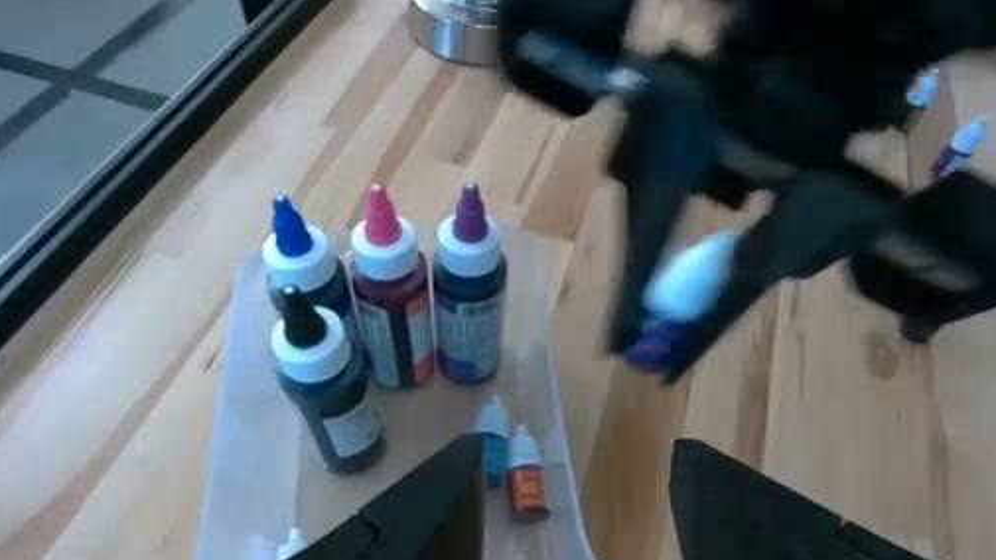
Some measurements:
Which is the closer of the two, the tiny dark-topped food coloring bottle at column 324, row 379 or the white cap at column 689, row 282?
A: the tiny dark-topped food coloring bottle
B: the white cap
B
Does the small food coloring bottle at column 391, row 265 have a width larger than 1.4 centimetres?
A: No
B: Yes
B
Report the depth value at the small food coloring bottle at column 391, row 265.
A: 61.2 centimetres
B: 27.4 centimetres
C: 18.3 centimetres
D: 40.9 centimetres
B
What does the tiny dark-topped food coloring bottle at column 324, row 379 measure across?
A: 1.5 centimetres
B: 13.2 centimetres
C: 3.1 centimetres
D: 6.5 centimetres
C
